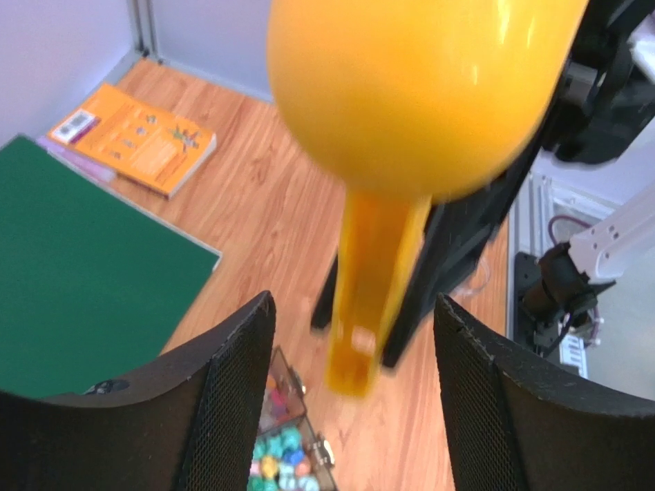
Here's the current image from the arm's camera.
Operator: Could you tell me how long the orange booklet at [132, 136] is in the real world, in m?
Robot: Roughly 0.200 meters.
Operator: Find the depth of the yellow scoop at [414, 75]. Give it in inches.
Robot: Roughly 3.5 inches.
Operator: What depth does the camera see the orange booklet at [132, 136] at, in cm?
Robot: Roughly 66.5 centimeters.
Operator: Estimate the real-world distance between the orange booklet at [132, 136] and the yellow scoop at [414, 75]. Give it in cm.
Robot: Roughly 68.4 centimeters.
